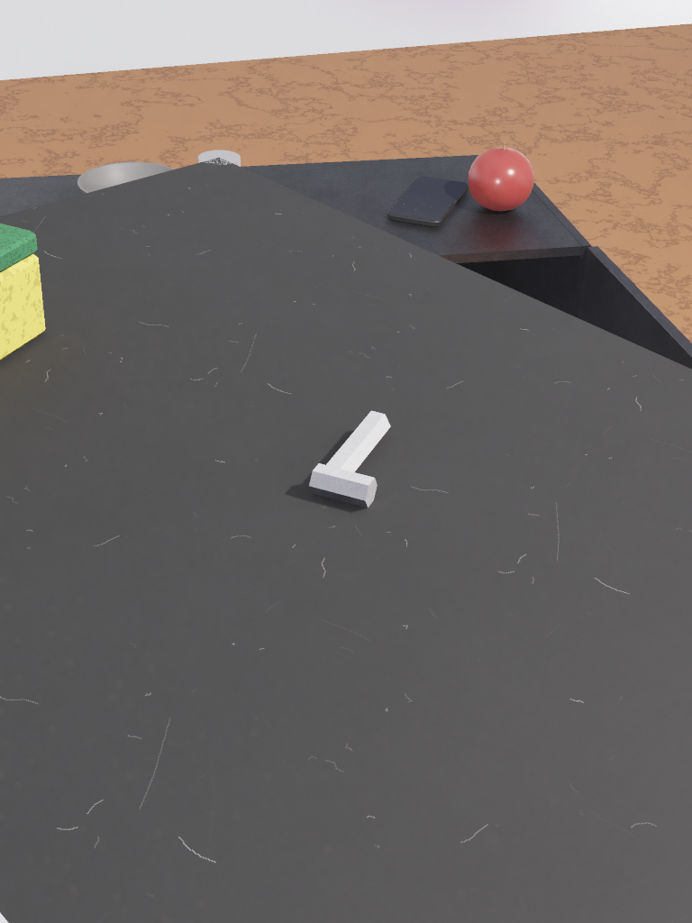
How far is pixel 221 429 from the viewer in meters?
0.356

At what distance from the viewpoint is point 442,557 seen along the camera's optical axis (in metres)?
0.311

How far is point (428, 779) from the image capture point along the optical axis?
25.2cm

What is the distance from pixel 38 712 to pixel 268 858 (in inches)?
2.29

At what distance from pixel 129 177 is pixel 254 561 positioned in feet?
4.818

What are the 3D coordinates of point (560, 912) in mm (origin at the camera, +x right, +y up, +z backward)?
(36, -76, -227)

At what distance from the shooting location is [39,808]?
0.799ft

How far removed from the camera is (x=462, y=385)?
1.245ft

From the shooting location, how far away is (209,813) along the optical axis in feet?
0.800

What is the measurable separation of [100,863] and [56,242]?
0.269m

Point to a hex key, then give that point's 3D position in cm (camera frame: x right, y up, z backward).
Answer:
(347, 461), at (0.0, 0.0, -33.2)

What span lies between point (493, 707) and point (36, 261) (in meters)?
0.194

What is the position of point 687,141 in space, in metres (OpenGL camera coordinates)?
(1.099, 1.027, -4.359)

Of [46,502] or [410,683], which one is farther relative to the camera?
[46,502]

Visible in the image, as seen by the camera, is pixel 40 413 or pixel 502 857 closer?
pixel 502 857

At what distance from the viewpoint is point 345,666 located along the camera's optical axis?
10.95 inches

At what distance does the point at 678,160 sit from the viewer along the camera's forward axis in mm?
4207

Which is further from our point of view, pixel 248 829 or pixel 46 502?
pixel 46 502
